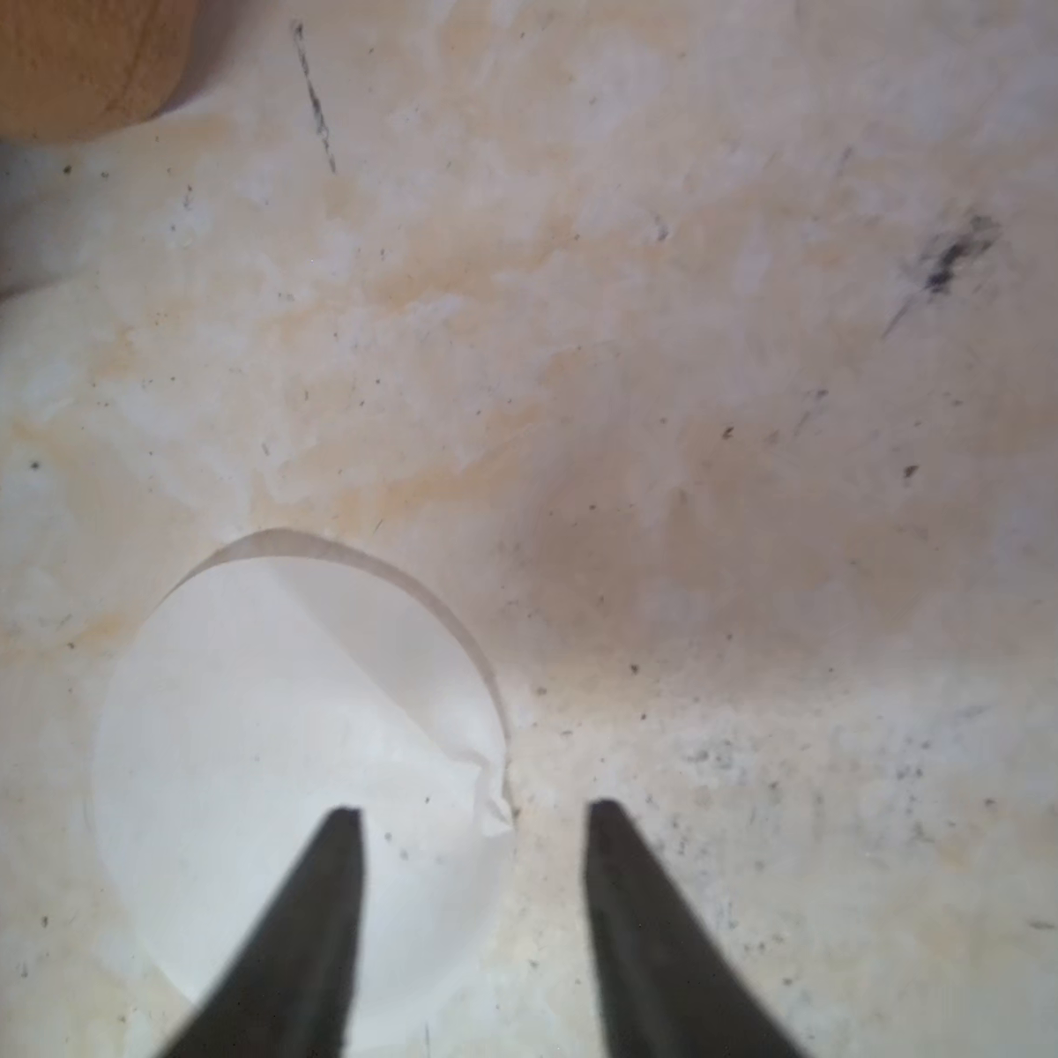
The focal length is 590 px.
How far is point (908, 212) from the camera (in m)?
0.143
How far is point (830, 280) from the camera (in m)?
0.145
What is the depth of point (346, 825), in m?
0.089
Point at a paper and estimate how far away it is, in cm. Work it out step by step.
Pixel: (300, 696)
Edge pixels: (99, 730), (510, 856)
Apparent size = √((510 - 99)² + (856 - 730)²) = 430 px
Actual size ≈ 12.2 cm
Depth = focal length × actual size / apparent size = 590 × 12.2 / 430 = 16.7 cm
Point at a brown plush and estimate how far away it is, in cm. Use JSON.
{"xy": [53, 71], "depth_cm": 13.1}
